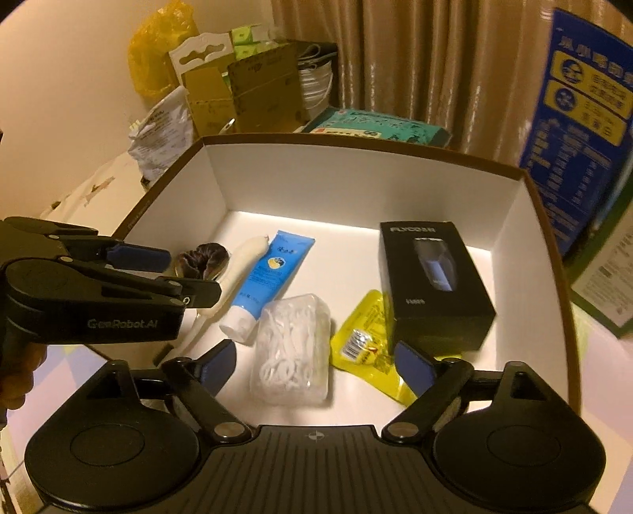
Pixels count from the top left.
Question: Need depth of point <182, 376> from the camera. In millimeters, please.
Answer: 81mm

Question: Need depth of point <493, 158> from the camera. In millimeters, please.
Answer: 1081mm

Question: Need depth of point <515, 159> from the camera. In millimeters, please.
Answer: 985mm

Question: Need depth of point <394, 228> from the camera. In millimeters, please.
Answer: 272mm

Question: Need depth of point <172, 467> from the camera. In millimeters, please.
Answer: 42mm

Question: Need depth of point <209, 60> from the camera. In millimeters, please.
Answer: 995mm

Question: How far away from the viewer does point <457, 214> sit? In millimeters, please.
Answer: 277mm

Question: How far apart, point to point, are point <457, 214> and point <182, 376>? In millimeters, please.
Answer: 286mm

